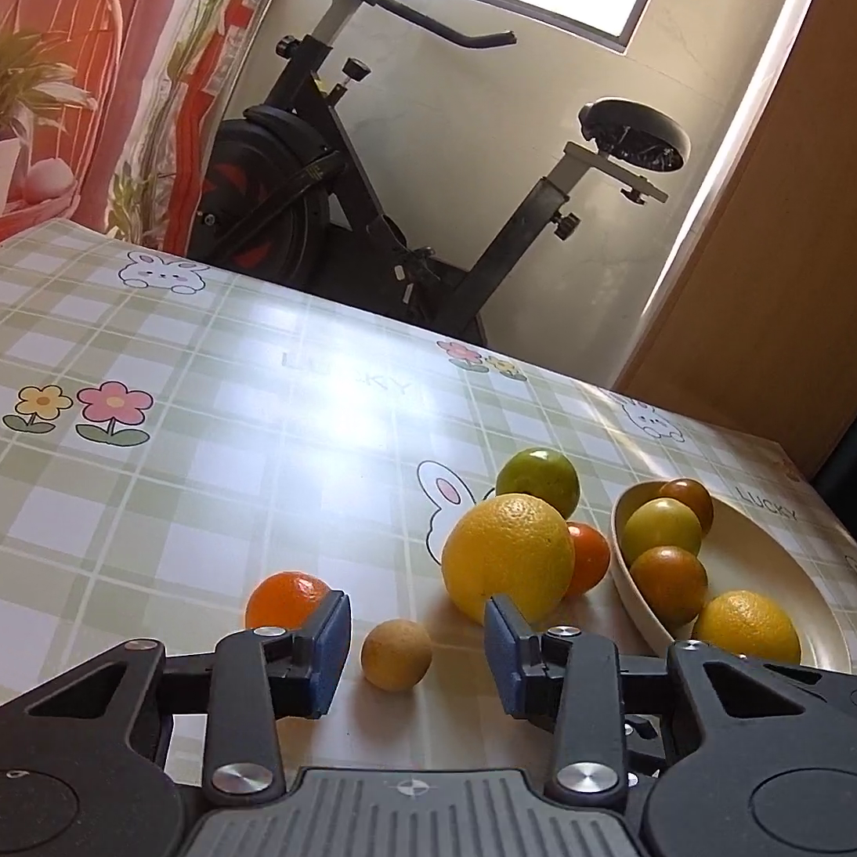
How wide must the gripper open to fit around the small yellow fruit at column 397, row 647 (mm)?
25 mm
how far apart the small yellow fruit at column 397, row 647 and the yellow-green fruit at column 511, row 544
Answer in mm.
58 mm
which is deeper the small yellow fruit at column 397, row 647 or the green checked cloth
the green checked cloth
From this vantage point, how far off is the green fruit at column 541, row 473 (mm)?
289 mm
